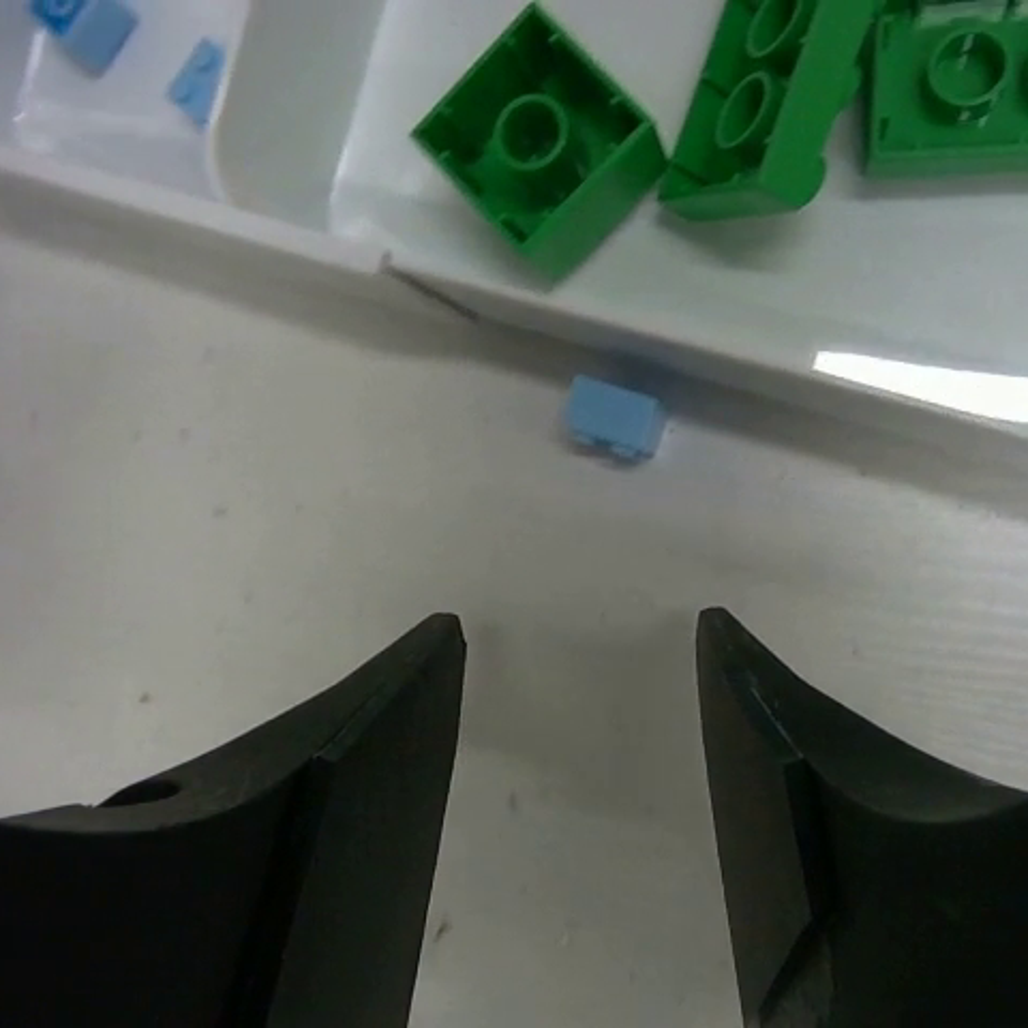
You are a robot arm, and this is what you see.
width of the green brick at 540,138? Answer in a sentence.

I'd say 3.7 centimeters.

What is the distance between the camera and the green brick at 540,138? Answer in a sentence.

The green brick at 540,138 sits about 15.1 centimeters away.

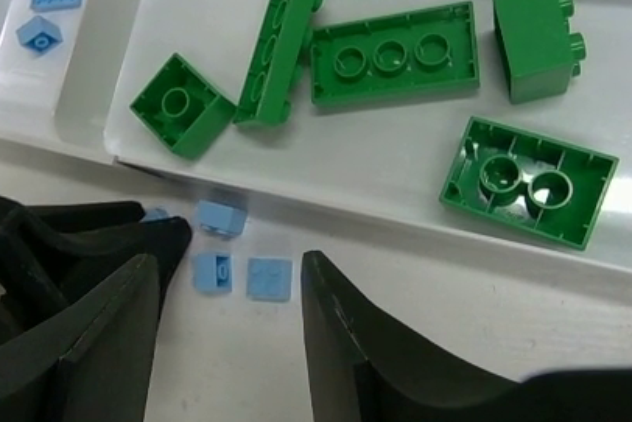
What is the distance between the camera and the green brick at 533,182? Answer in a sentence.

The green brick at 533,182 sits about 20.2 centimeters away.

